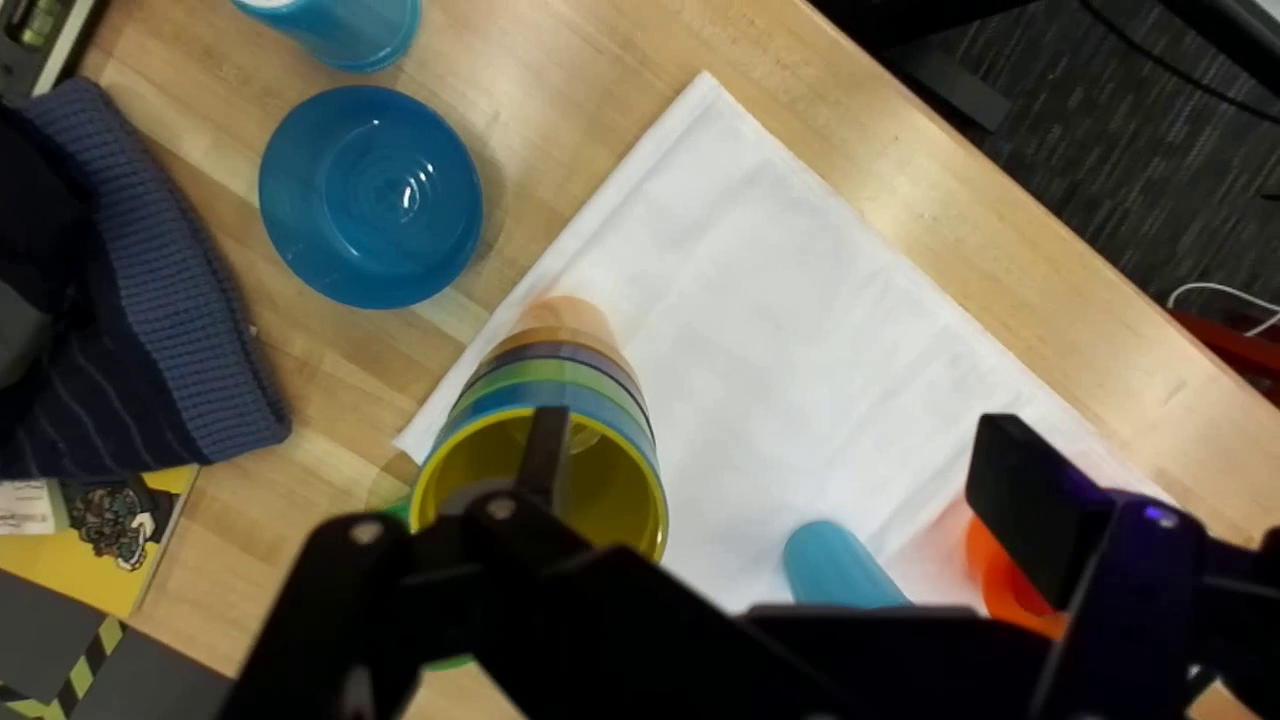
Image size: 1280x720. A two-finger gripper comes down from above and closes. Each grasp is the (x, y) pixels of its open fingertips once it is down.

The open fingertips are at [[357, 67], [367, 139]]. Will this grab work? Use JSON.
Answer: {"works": false, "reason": "blocked"}

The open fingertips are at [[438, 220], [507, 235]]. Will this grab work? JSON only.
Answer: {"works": true}

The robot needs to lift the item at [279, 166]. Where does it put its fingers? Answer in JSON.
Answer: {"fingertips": [[253, 215], [328, 208]]}

